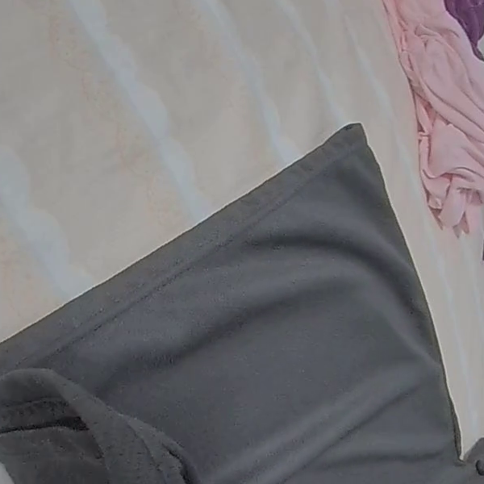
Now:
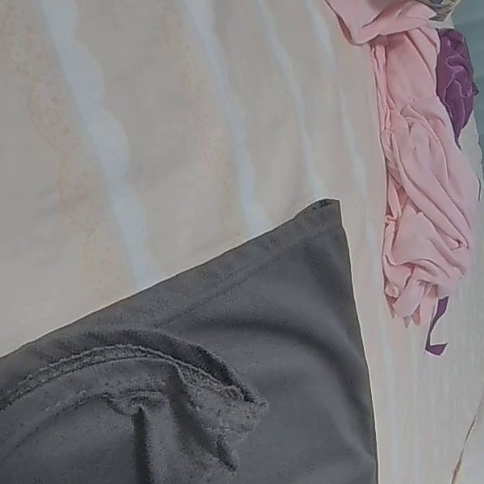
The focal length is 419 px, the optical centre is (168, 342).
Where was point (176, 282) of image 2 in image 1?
[225, 211]
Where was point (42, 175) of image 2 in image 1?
[105, 142]
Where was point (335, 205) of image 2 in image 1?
[358, 128]
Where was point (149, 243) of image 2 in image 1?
[198, 182]
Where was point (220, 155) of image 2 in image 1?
[245, 102]
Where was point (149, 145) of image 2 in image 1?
[183, 105]
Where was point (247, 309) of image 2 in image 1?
[290, 227]
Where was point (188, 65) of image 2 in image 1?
[203, 33]
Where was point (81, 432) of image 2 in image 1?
[166, 335]
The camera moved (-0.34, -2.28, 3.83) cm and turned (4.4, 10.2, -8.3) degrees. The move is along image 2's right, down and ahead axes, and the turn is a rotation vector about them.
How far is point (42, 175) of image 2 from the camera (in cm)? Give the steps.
Match in image 1: (105, 142)
Lens distortion: too large to triangulate
Depth ≈ 13.3 cm
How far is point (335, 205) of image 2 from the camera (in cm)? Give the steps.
Match in image 1: (358, 128)
Lens distortion: too large to triangulate
Depth ≈ 23.8 cm
